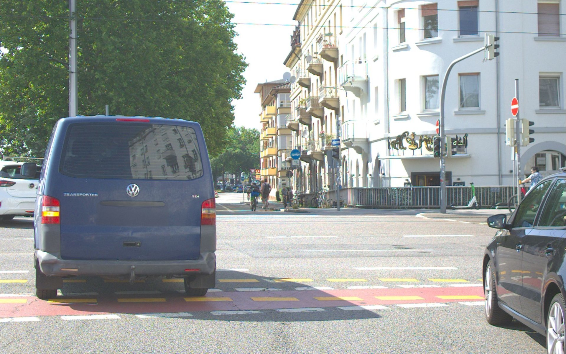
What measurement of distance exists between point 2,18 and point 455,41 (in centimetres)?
2086

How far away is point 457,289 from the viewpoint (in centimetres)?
1243

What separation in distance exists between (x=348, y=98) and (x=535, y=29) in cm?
2348

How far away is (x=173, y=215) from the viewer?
9927 mm

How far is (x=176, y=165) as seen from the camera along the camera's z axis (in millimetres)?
10023

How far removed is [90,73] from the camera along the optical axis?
45.4m

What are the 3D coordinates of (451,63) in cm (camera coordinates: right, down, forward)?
(811, -518, 4816)

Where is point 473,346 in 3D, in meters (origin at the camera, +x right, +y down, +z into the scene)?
(1.58, 1.40, 8.28)

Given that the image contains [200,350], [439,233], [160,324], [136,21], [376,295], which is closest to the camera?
[200,350]

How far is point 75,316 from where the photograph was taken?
31.4 ft

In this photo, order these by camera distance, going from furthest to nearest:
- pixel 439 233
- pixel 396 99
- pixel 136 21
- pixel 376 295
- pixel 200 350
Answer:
1. pixel 396 99
2. pixel 136 21
3. pixel 439 233
4. pixel 376 295
5. pixel 200 350

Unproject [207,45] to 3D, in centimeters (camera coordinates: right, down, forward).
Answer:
(-346, -595, 4727)

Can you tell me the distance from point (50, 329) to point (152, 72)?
40.0 m

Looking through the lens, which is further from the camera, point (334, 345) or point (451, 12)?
point (451, 12)

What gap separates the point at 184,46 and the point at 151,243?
124 ft

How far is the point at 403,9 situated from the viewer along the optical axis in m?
50.5

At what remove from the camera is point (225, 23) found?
5681 centimetres

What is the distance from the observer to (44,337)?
8.39 metres

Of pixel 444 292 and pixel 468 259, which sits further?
pixel 468 259

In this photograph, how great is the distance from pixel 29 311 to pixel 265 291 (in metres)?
2.98

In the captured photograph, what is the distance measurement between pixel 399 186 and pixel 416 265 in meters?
30.5

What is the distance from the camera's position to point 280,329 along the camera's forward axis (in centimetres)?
898

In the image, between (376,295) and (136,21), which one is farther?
(136,21)
